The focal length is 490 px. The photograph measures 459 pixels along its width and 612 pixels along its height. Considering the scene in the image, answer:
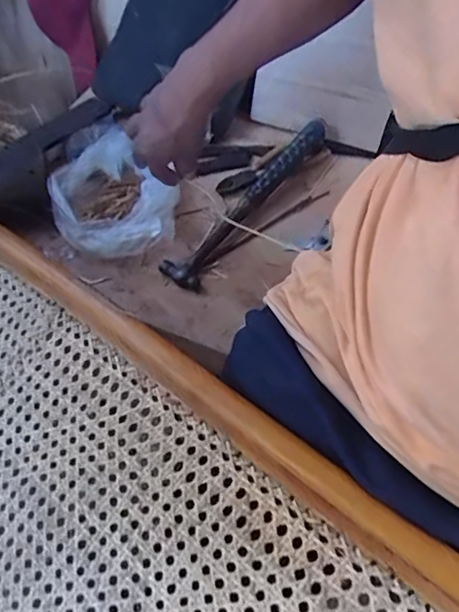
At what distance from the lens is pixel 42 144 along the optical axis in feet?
2.211

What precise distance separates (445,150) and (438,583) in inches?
10.54

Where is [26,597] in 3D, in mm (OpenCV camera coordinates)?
(-156, 225, 375)

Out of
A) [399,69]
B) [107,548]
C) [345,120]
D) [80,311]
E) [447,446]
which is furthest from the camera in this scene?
[345,120]

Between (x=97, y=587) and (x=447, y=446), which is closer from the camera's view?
(x=447, y=446)

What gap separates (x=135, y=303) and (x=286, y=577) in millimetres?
327

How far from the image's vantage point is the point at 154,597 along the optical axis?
351 mm

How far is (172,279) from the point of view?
56.7 centimetres

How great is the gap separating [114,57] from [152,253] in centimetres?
33.6

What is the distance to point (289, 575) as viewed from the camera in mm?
335

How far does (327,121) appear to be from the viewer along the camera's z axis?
0.669 m

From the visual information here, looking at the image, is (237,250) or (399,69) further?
(237,250)

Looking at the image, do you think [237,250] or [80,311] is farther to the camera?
[237,250]

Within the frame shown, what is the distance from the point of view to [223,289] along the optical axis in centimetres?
57.3

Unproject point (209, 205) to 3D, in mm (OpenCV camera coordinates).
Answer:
(-26, -134, 645)

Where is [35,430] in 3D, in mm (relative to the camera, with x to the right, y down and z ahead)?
(-170, 109, 427)

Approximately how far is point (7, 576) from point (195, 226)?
0.422 meters

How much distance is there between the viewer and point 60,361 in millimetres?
448

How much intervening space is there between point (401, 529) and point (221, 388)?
16.8 centimetres

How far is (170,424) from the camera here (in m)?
0.400

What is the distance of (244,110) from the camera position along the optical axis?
742mm

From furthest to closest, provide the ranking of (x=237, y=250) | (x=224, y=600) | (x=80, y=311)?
(x=237, y=250) > (x=80, y=311) > (x=224, y=600)

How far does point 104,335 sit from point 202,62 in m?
0.261
